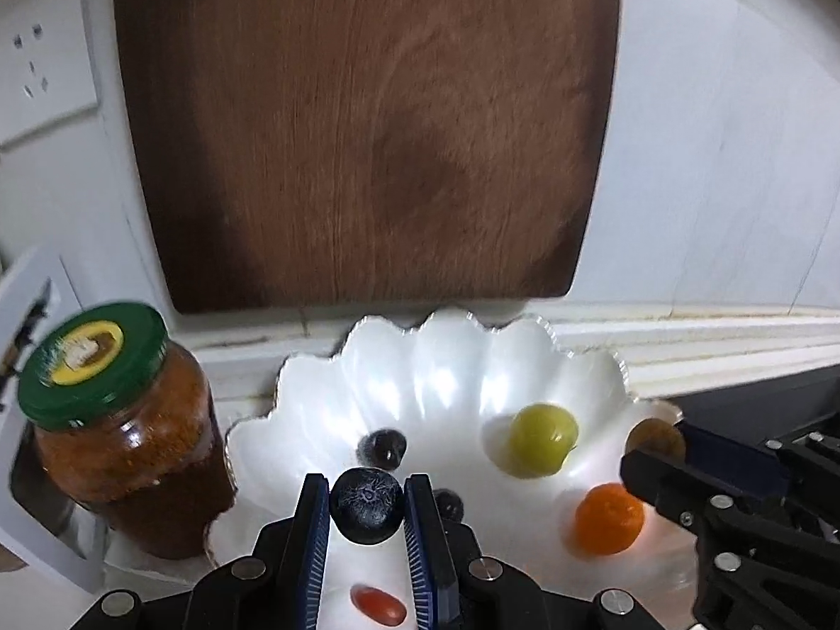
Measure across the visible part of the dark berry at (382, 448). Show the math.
True size ≈ 3.1 cm
Edge pixels: (359, 443), (404, 453)
Apparent size = √((404 − 359)² + (453 − 443)²) = 46 px
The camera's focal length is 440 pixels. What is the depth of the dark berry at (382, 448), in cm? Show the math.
Distance from the camera = focal length × true size ÷ apparent size = 440 × 3.1 ÷ 46 = 29.7 cm
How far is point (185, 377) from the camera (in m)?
0.203
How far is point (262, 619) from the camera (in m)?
0.070
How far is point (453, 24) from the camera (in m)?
0.159
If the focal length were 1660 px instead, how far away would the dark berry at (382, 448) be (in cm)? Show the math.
Distance from the camera = focal length × true size ÷ apparent size = 1660 × 3.1 ÷ 46 = 111.9 cm
